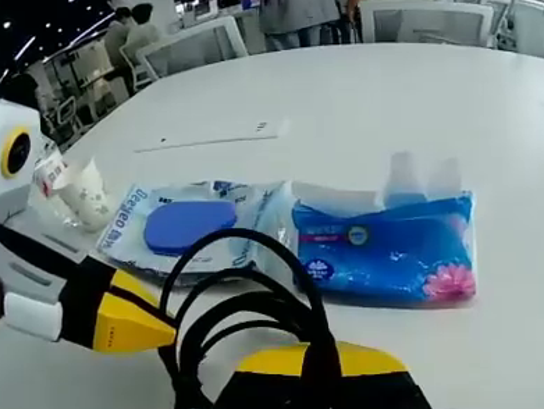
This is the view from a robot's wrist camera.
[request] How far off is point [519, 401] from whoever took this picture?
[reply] Approximately 10.4cm.
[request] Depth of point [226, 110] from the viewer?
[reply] The camera is 55.6cm from point [226, 110].
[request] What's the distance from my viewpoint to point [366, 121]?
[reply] The camera is 39.5cm from point [366, 121].
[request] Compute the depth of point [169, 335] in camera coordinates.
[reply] Estimated at 14.5cm.
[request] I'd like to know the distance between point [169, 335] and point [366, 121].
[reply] About 36.8cm.
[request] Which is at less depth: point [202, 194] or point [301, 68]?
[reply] Point [202, 194], I think.
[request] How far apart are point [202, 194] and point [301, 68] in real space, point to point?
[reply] Close to 48.8cm.
